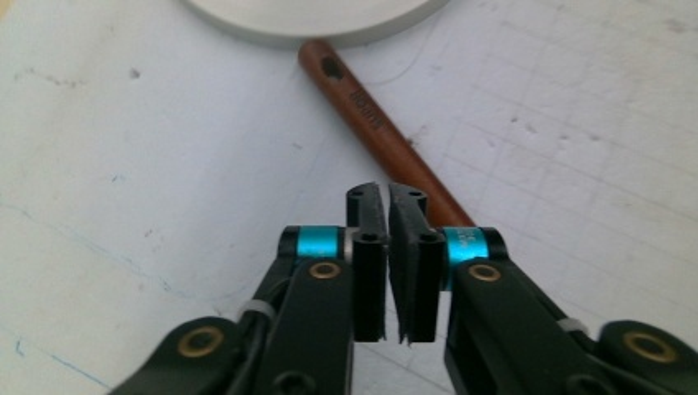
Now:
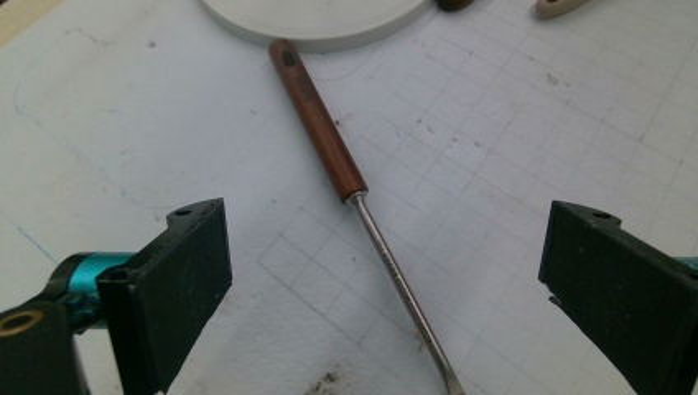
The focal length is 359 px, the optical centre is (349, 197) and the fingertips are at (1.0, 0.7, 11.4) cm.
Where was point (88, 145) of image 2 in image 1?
[100, 232]
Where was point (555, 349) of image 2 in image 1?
out of view
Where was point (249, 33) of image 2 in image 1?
[262, 36]
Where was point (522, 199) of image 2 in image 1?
[667, 202]
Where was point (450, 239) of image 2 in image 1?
[586, 270]
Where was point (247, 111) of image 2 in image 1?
[289, 146]
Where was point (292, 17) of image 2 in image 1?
[315, 2]
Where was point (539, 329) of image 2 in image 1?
out of view
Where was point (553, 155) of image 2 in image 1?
[694, 135]
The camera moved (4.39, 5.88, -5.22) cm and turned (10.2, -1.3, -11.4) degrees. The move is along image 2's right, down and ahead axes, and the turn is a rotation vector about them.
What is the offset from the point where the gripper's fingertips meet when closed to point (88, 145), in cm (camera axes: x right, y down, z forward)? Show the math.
Match in image 1: (100, 232)
Lens distortion: small
Without the rotation = (100, 232) rotated by (-10.2, 1.3, 11.4) degrees = (98, 247)
Disparity in y = 247 - 145 = 102 px
Pixels from centre = 247 - 197 = 50 px
Depth = (focal length * move down - pixels from centre * move ahead) / disparity = (359 * 5.88 - 50 * (-5.22)) / 102 = (2110.92 - (-261)) / 102 = 2371.92 / 102 = 23.3 cm
Right of the camera ~ -17.2 cm
Down from the camera ~ -3.4 cm
Offset = (right, down, depth) - fingertips = (-17.2, -3.4, 23.3) - (1.0, 0.7, 11.4) = (-18.2, -4.1, 11.9) cm
Would the fingertips close on that exact spot? no
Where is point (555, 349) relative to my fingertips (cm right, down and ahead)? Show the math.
Match in image 1: out of view, so can't triangulate
Depth ~ 18.0 cm
Right of the camera ~ 10.5 cm
Down from the camera ~ 7.8 cm
Offset = (right, down, depth) - fingertips = (10.5, 7.8, 18.0) - (1.0, 0.7, 11.4) = (9.5, 7.1, 6.6) cm
Would the fingertips close on that exact spot? no
